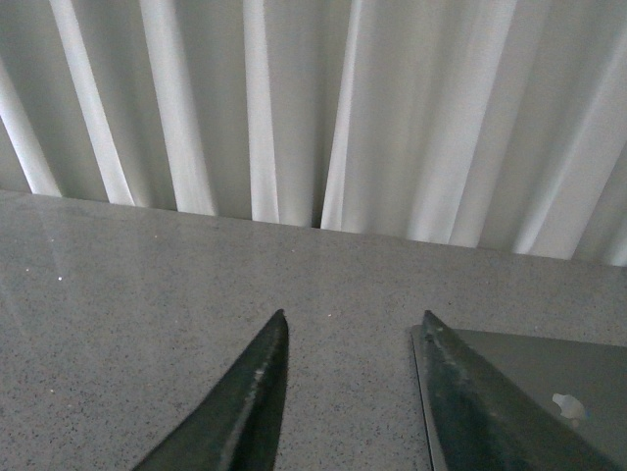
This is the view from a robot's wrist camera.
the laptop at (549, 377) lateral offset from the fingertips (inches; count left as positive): -10.0
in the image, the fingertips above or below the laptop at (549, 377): above
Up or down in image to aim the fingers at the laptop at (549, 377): down
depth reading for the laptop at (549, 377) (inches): 17.0
